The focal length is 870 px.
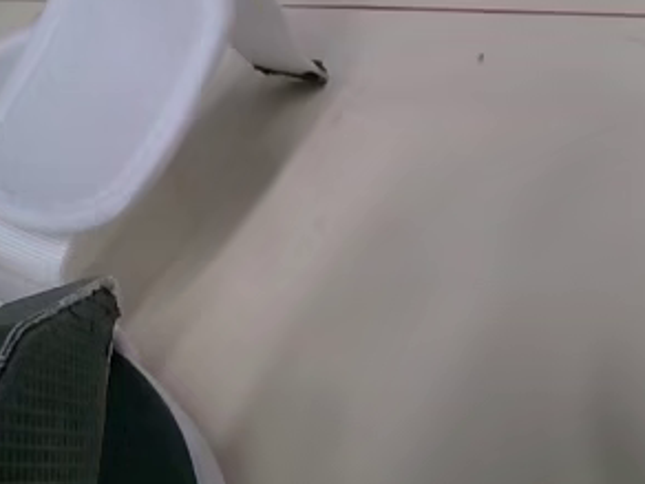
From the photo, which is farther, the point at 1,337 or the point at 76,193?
the point at 76,193

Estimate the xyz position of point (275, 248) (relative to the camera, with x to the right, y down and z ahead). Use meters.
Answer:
(-0.012, 0.002, 0.217)

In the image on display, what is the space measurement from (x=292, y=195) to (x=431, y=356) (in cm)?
6.8

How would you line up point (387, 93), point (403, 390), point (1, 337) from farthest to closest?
point (387, 93) → point (403, 390) → point (1, 337)

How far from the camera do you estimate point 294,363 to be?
189 mm

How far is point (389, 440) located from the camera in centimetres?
16.8

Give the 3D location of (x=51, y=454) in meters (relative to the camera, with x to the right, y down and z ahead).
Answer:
(-0.025, 0.019, 0.080)

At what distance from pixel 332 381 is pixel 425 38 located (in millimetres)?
126

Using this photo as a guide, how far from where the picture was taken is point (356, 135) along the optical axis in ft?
0.79

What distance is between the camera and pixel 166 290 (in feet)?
0.71

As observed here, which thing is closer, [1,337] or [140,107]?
[1,337]

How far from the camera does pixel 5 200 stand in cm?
19.4

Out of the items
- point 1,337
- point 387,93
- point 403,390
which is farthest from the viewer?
point 387,93

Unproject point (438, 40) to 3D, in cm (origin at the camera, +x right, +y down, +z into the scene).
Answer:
(3.5, -6.1, 26.1)

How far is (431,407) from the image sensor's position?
17.0cm

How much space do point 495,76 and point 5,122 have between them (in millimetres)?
131

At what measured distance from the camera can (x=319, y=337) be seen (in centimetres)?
19.3

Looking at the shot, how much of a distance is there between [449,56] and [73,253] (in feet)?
0.41

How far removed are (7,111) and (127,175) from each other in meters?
0.05

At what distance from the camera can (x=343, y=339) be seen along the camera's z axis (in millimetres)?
191

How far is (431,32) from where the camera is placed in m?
0.27

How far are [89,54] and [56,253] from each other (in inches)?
2.05

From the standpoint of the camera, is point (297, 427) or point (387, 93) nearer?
point (297, 427)
